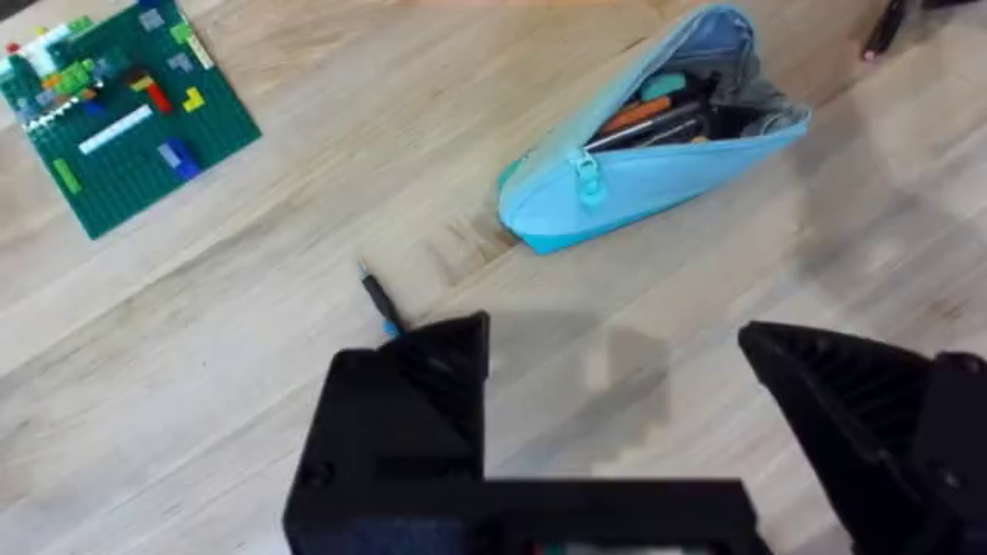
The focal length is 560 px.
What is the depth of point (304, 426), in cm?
44.3
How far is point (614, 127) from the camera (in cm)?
44.5
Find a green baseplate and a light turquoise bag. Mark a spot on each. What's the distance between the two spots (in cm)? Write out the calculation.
Green baseplate: at (125, 176), depth ≈ 46.4 cm
Light turquoise bag: at (577, 193), depth ≈ 39.7 cm
Difference in the image plane ≈ 36.4 cm
Depth difference = 46.4 - 39.7 = 6.7 cm
Total distance = √(difference in the image plane² + depth difference²) = √(36.4² + 6.7²) = 37.0 cm
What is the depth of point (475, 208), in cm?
46.8
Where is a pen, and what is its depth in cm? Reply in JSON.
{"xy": [882, 37], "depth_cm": 48.4}
